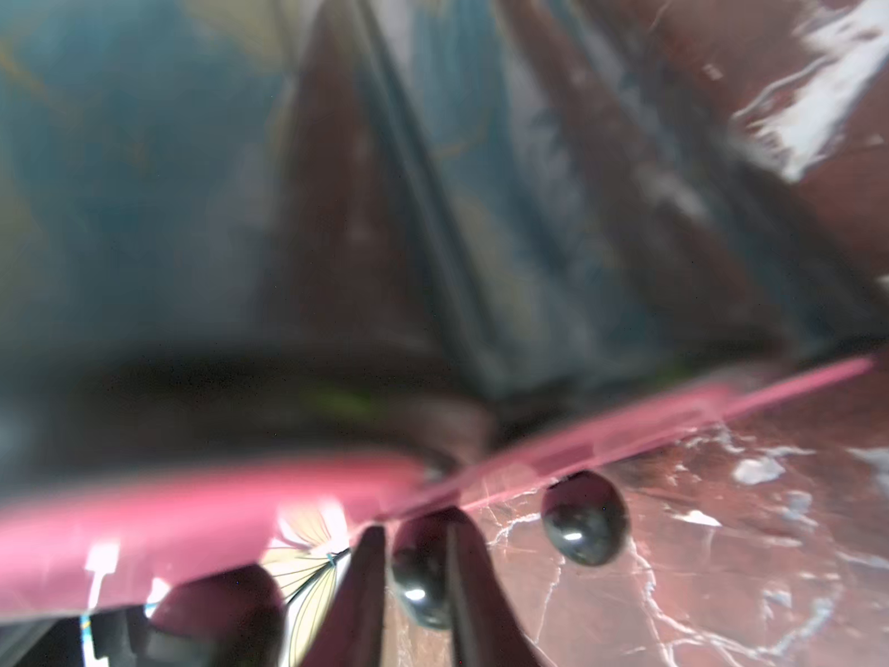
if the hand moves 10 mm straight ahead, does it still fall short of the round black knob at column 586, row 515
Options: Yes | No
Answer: Yes
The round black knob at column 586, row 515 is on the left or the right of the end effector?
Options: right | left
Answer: right
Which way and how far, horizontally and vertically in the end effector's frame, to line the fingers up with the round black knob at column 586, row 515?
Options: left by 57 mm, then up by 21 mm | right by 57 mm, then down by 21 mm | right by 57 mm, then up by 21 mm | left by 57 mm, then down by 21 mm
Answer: right by 57 mm, then down by 21 mm
